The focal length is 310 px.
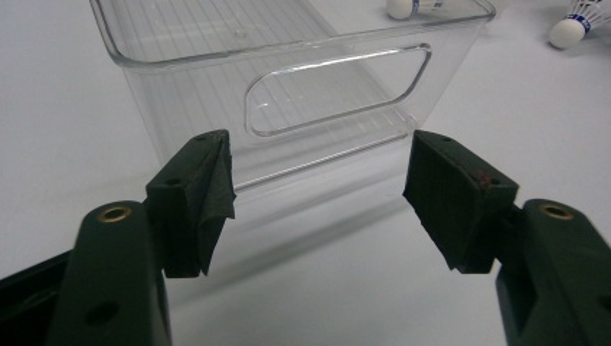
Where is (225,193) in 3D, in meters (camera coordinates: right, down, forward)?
(-0.024, 0.006, 0.095)

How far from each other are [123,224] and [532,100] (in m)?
0.290

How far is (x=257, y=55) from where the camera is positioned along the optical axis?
9.3 centimetres

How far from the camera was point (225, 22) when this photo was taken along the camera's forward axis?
0.243 metres

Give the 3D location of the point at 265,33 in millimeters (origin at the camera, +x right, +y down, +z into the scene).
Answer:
(-30, -108, 242)

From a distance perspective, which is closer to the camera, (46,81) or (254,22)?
(46,81)

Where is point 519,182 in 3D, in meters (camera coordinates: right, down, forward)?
(0.131, 0.006, 0.189)

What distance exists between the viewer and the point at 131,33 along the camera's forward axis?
0.712ft

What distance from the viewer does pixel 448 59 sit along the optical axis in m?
0.148

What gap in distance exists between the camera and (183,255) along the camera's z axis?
0.078 metres

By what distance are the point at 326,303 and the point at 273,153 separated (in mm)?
82

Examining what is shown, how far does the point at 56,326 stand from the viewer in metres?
0.048

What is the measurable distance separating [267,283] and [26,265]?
0.307 ft

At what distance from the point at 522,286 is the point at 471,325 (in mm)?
82

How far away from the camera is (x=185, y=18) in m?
0.238

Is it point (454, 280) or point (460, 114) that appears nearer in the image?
point (454, 280)

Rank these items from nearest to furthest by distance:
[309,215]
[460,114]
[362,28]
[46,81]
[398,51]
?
[398,51] → [309,215] → [46,81] → [460,114] → [362,28]

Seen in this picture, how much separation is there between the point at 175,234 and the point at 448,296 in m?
0.122

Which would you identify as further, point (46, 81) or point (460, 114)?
point (460, 114)

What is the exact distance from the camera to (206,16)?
0.244 meters

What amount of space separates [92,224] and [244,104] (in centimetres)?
6.0

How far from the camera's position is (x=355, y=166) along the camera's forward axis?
176mm

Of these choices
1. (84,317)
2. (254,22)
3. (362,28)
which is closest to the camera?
(84,317)
